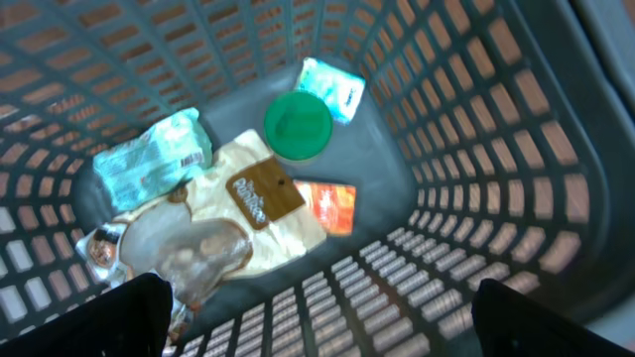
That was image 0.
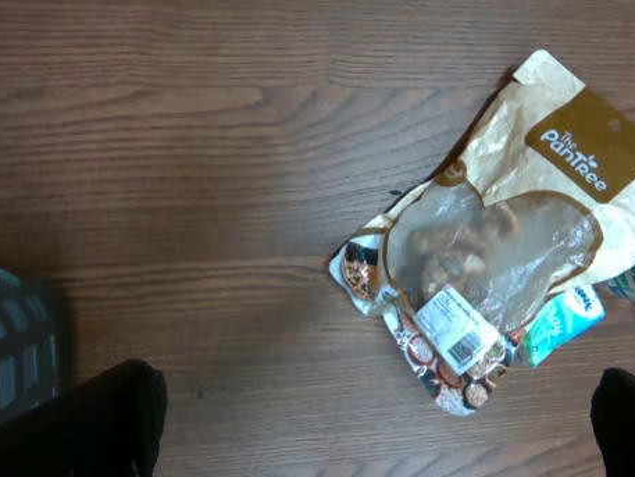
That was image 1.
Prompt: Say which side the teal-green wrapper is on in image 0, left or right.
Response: left

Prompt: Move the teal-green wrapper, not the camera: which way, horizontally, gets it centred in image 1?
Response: left

